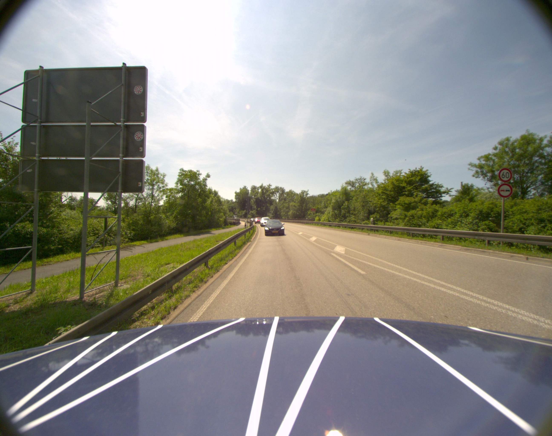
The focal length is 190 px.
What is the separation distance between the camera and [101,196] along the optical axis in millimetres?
4291

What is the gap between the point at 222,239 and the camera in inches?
540

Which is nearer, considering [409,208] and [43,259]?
[43,259]

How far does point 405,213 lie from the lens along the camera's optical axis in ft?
47.5

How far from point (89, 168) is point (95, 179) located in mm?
301

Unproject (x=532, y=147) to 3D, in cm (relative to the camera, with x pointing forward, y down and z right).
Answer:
(2410, -906, 3177)

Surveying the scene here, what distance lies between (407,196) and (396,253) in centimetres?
1513

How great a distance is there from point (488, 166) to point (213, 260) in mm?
40795

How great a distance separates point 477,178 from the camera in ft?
105

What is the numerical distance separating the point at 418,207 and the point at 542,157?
23665mm

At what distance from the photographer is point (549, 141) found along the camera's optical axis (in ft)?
80.2

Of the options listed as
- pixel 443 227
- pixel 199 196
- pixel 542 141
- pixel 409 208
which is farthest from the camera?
pixel 542 141

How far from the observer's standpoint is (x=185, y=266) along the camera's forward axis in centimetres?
632

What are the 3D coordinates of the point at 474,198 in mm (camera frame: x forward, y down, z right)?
(34088, -3830, 34708)

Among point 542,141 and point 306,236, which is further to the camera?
point 542,141

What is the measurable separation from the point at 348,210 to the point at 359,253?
720 inches

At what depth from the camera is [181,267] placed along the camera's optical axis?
6.40 m

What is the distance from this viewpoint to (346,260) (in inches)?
296

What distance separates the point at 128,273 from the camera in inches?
229

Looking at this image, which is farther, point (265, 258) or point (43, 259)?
point (43, 259)

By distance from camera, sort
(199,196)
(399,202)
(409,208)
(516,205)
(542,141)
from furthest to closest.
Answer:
(542,141)
(199,196)
(399,202)
(409,208)
(516,205)

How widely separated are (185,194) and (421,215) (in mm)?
21378

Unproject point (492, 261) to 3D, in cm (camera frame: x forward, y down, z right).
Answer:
(659, 140, 732)
